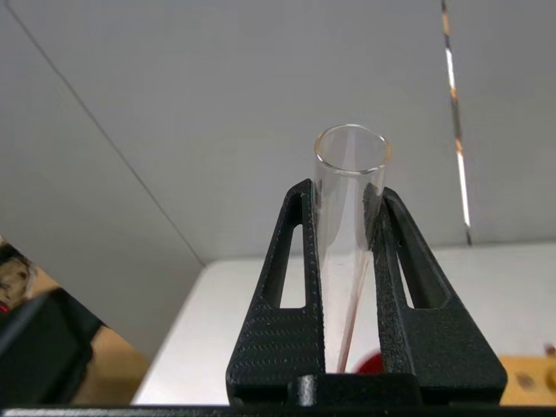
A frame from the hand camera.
measured depth of point (x=208, y=182): 49.3 cm
proximity winner point (x=192, y=83) vs point (x=268, y=183): Point (x=192, y=83)
3D dist point (x=485, y=238) to point (x=229, y=304): 34.2 cm
nearer to lens (point (x=36, y=117) / point (x=507, y=198)): Point (x=507, y=198)
point (x=485, y=238)-point (x=229, y=304) closer to camera: Point (x=485, y=238)
distance point (x=268, y=183) to point (x=192, y=83): 14.3 cm
Distance (point (x=208, y=182), point (x=507, y=198)): 35.3 cm
